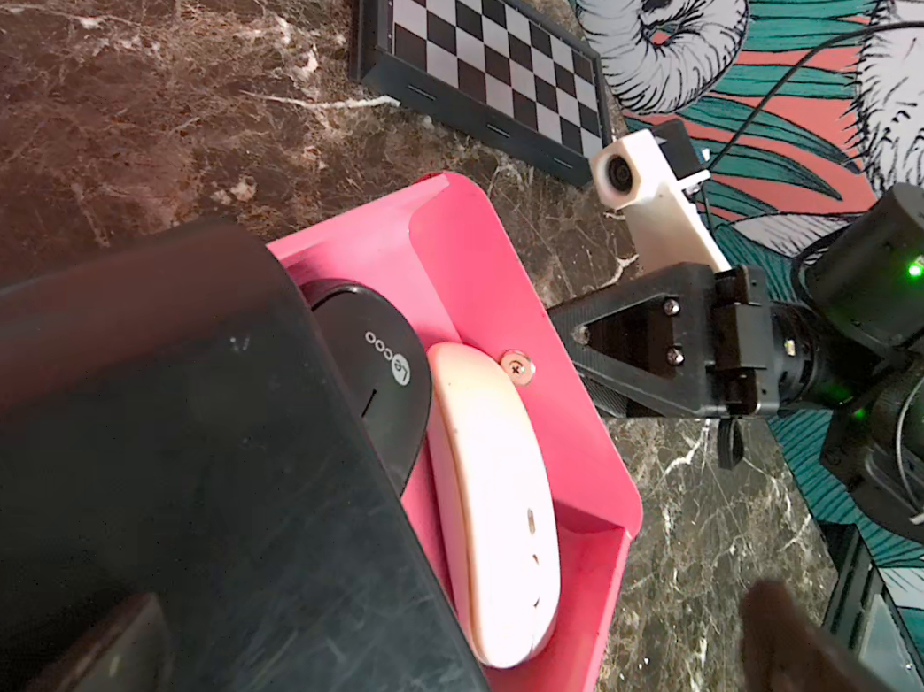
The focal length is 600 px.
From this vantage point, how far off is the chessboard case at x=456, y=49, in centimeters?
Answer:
Approximately 44.4 cm
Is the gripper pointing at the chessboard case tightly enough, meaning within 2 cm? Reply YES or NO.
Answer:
NO
